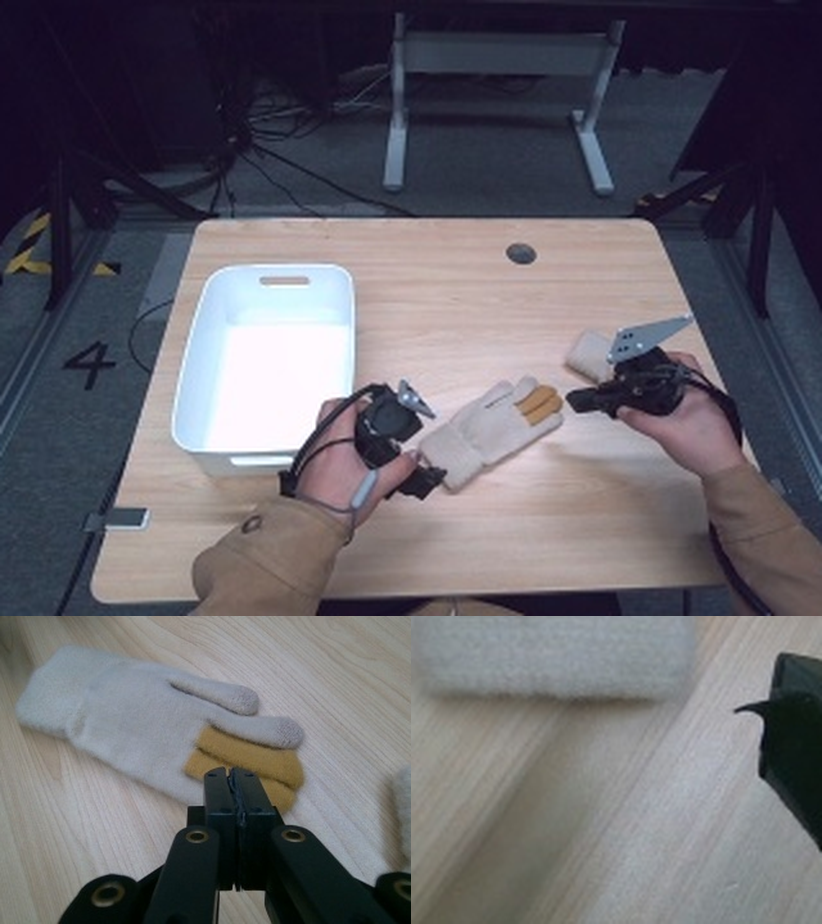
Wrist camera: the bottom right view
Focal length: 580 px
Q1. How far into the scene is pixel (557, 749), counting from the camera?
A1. 15.8 centimeters

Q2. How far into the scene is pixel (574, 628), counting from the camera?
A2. 14.6 centimeters

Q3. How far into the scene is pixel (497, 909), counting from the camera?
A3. 14.9 centimeters

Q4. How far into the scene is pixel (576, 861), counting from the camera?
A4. 15.6 centimeters

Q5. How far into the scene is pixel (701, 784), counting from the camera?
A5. 16.8 centimeters

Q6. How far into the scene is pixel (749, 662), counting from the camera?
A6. 17.7 centimeters

